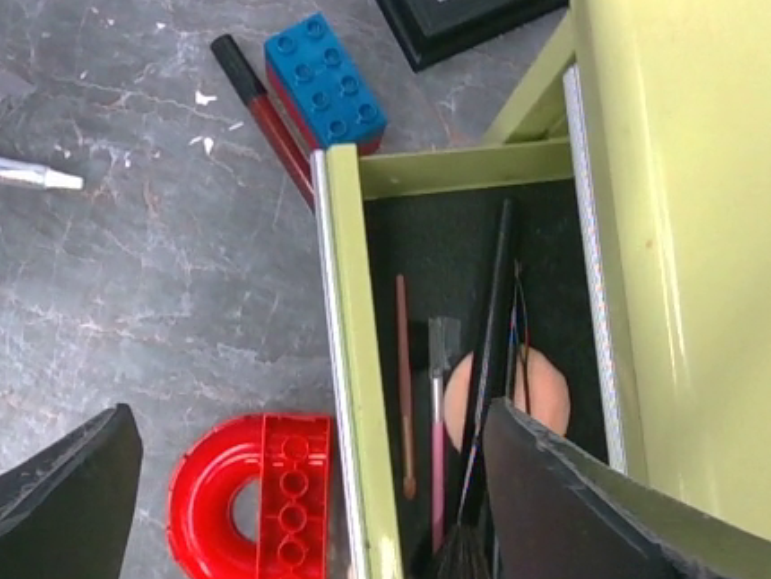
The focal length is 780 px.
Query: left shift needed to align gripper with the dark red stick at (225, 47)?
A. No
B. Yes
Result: B.
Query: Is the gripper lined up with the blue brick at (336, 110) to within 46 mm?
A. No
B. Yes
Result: A.
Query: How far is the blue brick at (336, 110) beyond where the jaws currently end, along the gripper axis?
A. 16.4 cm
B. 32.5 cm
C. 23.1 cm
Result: C.
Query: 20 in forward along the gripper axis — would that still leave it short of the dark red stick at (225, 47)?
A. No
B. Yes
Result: A.
